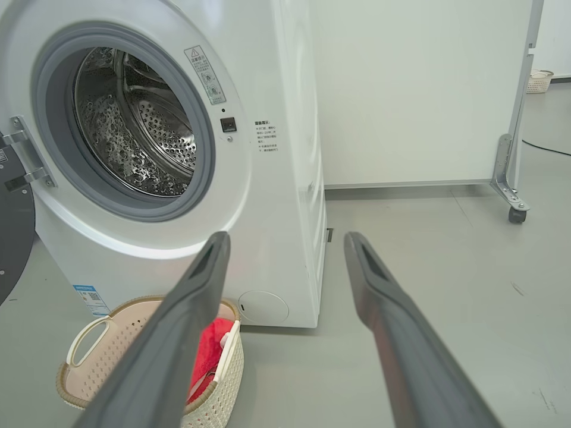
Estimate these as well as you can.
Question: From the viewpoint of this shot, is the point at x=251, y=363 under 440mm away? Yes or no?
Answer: No

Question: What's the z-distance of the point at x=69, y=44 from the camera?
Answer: About 41.4cm

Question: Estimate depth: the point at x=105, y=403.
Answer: About 5.2cm

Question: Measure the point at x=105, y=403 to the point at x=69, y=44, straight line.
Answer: About 53.6cm

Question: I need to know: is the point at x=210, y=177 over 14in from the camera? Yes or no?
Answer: Yes

